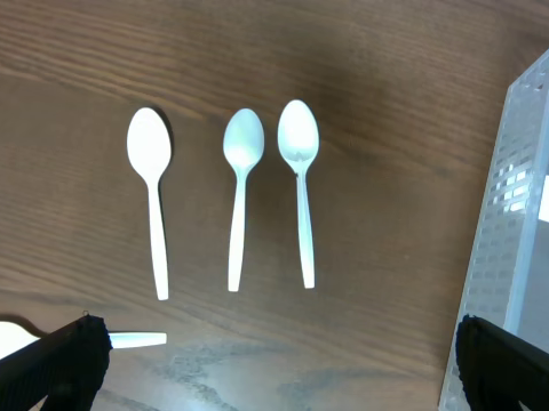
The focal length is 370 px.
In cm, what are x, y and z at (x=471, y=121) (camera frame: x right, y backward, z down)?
(19.5, -36.2, -8.3)

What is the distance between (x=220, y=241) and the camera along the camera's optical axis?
1.078 feet

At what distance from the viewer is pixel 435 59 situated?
1.227 feet

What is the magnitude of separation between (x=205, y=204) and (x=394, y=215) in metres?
0.17

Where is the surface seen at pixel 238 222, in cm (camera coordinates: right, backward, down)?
(-3.2, -33.2, 1.5)

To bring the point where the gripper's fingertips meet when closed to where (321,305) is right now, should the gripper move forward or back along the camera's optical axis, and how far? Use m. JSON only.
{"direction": "forward", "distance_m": 0.226}

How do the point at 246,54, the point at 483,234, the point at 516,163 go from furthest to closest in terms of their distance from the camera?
the point at 246,54 > the point at 483,234 > the point at 516,163

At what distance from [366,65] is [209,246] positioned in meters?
0.23

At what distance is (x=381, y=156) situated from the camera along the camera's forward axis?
0.35 meters

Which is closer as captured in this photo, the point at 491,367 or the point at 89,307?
the point at 491,367

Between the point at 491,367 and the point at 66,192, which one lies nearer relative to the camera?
the point at 491,367

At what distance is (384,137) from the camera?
0.35 metres

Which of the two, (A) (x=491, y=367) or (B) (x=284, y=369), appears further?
(B) (x=284, y=369)

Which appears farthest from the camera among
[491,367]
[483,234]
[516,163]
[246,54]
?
[246,54]

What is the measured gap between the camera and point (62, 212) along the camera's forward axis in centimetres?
32.8

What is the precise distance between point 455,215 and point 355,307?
5.06 inches

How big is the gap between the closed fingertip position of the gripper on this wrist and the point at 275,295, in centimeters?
23.1

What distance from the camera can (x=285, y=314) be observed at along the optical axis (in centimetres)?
31.9

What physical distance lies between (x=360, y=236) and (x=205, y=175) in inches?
5.97

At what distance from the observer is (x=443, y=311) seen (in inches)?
12.78

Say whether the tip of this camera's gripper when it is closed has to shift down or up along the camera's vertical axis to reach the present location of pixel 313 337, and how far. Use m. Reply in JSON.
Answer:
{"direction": "down", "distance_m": 0.079}

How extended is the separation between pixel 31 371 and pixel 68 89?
1.143 feet

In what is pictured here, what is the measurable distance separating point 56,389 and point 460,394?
0.31 meters

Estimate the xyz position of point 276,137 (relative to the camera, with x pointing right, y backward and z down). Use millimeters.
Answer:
(2, -350, -64)

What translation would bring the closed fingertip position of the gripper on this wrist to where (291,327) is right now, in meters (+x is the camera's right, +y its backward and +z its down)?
(0.014, -0.222, 0.070)

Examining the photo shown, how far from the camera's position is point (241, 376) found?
0.31m

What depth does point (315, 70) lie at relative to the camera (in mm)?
365
